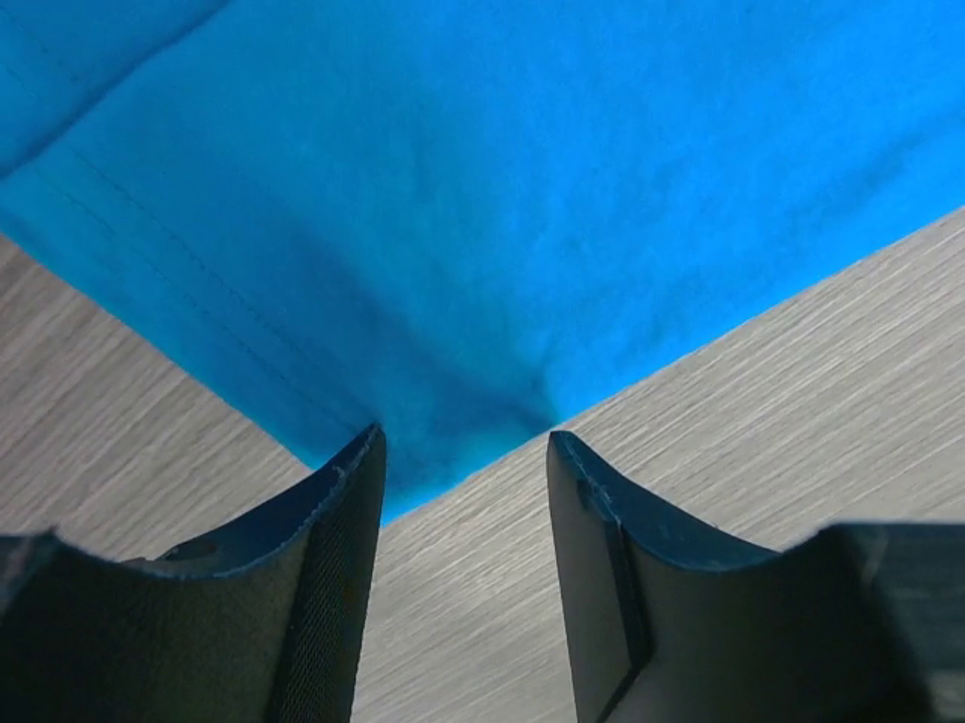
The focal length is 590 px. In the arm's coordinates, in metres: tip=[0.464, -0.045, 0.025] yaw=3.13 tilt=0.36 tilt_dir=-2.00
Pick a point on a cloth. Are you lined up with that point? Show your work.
Cloth: pixel (438, 219)
Going straight down, the gripper lands at: (467, 423)
Offset right in the picture ~ -0.007 m
Offset up in the picture ~ 0.055 m
Picture right, in the arm's axes = (cos(yaw), sin(yaw)) = (cos(3.13), sin(3.13)) = (-1.000, 0.012)
Picture up, in the arm's axes = (-sin(yaw), cos(yaw)) = (-0.012, -1.000)
Move = offset right * picture right + offset up * picture up = -0.007 * (-1.000, 0.012) + 0.055 * (-0.012, -1.000) = (0.006, -0.055) m
New position = tip + move = (0.464, -0.045) + (0.006, -0.055) = (0.470, -0.100) m
Distance to move = sqrt(0.006**2 + (-0.055)**2) = 0.055 m
Lined up (within 0.02 m)? 0.055 >= 0.02, so no
